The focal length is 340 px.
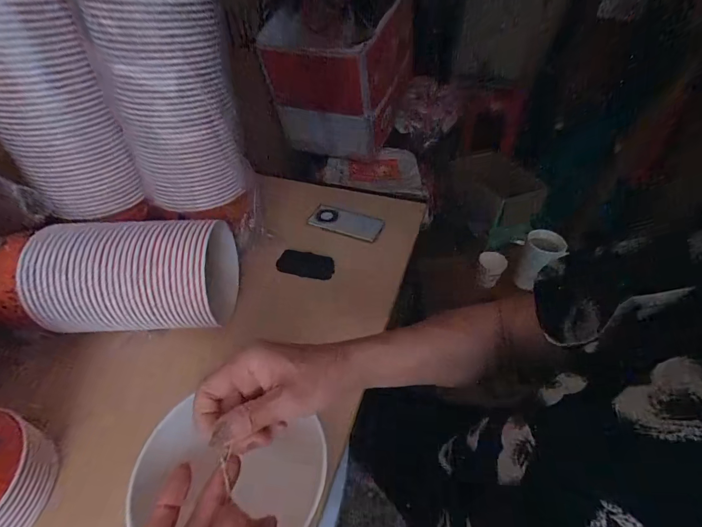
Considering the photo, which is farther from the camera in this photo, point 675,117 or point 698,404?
point 675,117

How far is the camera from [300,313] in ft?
2.174

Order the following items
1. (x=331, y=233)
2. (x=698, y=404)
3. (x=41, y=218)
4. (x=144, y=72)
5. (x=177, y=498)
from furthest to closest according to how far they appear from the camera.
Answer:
1. (x=331, y=233)
2. (x=41, y=218)
3. (x=144, y=72)
4. (x=177, y=498)
5. (x=698, y=404)

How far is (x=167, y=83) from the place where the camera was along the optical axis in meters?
0.474

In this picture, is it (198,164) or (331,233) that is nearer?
(198,164)

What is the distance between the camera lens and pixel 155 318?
20.25 inches

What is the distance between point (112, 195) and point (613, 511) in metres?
0.692

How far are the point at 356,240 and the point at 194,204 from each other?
0.323 metres

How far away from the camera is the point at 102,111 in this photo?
0.503m

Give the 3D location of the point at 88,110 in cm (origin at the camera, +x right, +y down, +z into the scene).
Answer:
(-37.6, -21.9, 49.3)

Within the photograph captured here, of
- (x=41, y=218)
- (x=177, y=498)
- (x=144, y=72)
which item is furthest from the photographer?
(x=41, y=218)

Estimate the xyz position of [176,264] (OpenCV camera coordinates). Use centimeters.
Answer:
(-26.6, 0.2, 52.6)

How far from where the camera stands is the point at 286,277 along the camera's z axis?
0.658 m

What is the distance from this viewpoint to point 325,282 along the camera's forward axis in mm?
671

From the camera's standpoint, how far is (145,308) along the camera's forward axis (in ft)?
1.675

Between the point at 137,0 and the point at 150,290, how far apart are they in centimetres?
37.6

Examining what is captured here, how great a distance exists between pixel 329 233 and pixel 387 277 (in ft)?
0.541

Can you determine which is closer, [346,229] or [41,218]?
[41,218]

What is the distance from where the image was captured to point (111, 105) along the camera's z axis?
1.615 feet

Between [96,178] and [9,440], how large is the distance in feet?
1.213

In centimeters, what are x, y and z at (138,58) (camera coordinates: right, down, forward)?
(-27.6, -26.6, 44.7)

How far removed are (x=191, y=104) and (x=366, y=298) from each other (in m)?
0.434

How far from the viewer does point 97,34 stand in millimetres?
422
